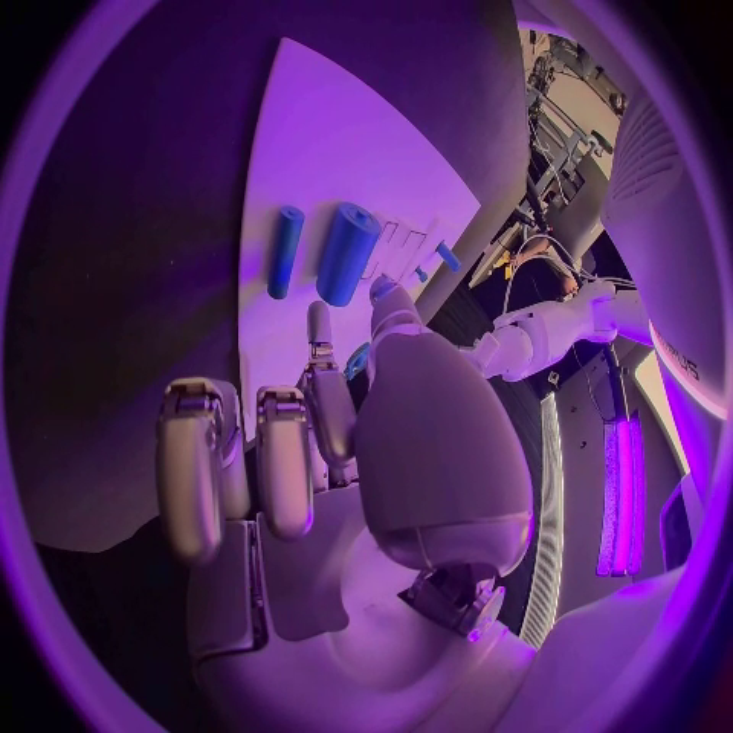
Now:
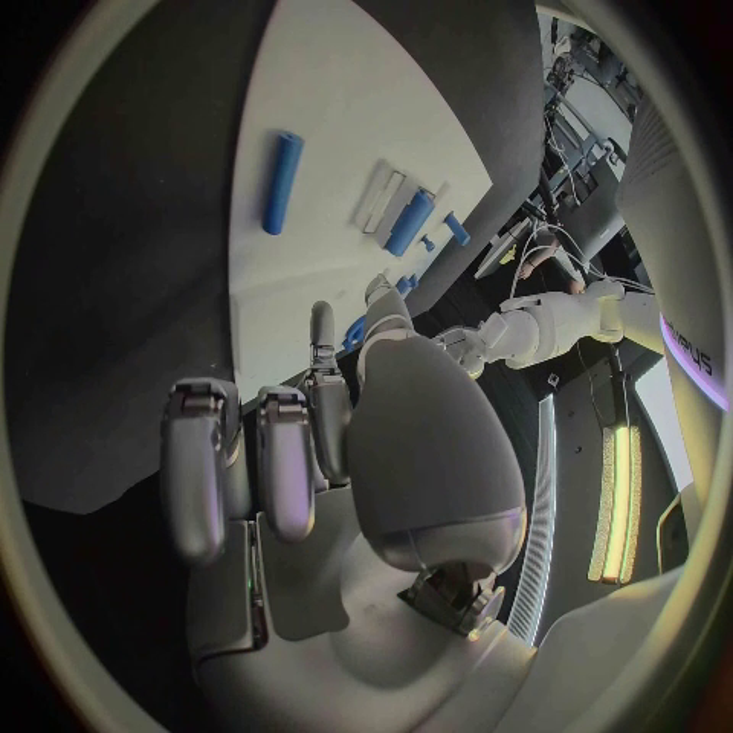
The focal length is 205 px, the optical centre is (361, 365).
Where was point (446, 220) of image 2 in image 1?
[437, 250]
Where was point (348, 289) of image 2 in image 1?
[348, 326]
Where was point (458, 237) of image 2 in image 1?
[449, 264]
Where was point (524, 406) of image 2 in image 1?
[526, 409]
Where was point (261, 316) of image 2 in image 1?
[269, 363]
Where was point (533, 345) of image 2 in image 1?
[527, 358]
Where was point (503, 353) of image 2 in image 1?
[498, 369]
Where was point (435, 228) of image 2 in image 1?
[428, 258]
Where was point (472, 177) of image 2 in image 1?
[460, 205]
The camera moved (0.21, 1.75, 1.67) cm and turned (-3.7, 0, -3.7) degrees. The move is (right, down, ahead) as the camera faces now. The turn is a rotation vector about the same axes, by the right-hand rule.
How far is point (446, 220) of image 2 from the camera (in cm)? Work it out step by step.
Match in image 1: (437, 250)
Lens distortion: too large to triangulate
Depth ≈ 25.8 cm
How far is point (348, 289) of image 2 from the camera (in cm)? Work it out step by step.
Match in image 1: (348, 326)
Lens distortion: too large to triangulate
Depth ≈ 26.6 cm
